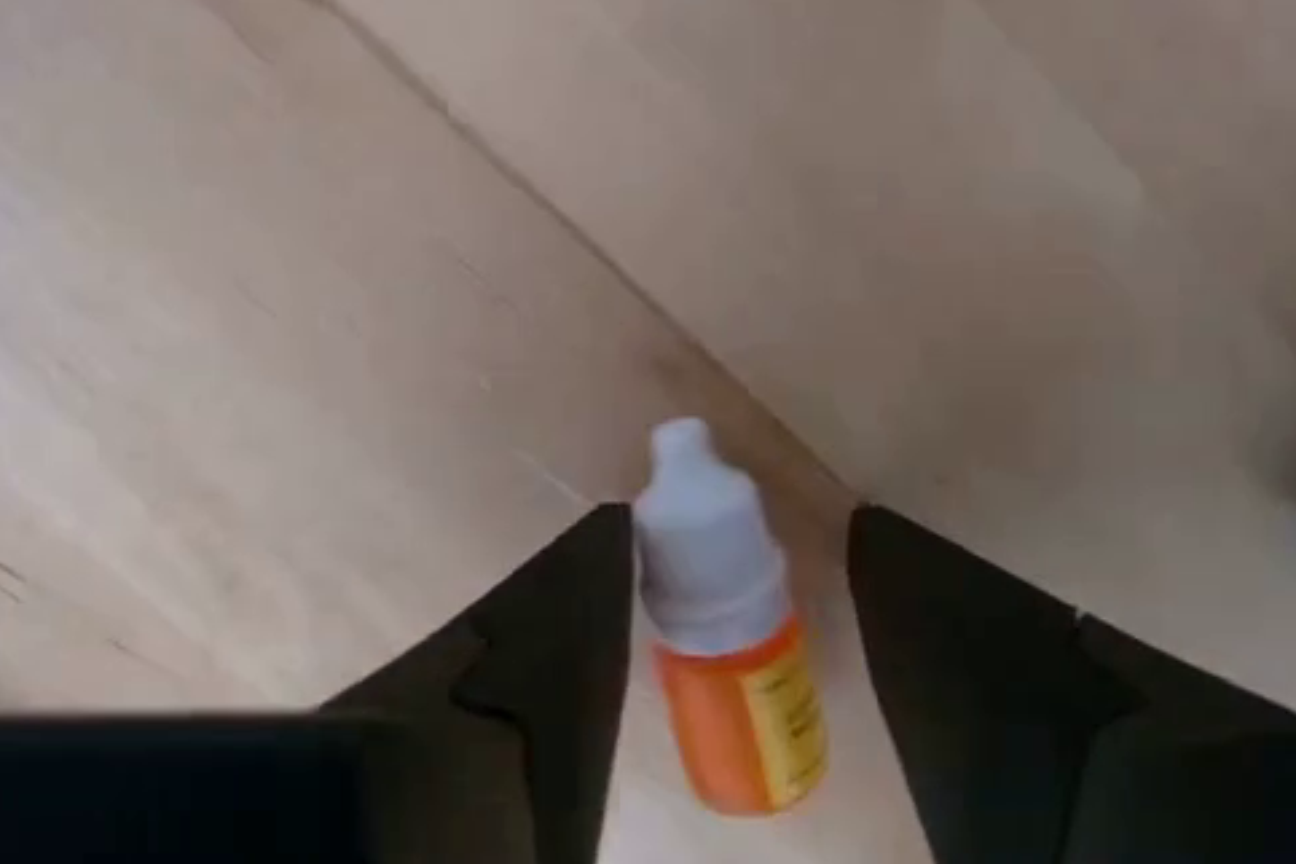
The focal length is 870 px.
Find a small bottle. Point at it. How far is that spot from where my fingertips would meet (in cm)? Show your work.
Where the fingertips would meet: pixel (750, 551), depth ≈ 11.0 cm
Small bottle: pixel (712, 570), depth ≈ 9.7 cm
Forward = object depth − fingertip depth = 9.7 − 11.0 = -1.3 cm
Right of the fingertips ≈ -0.5 cm
Down from the fingertips ≈ 0.0 cm
Straight-line distance = √(forward² + right² + down²) = √((-1.3)² + (-0.5)² + 0.0²) = 1.4 cm
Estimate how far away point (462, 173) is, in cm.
9.3
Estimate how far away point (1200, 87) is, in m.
0.079
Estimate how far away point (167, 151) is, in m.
0.097
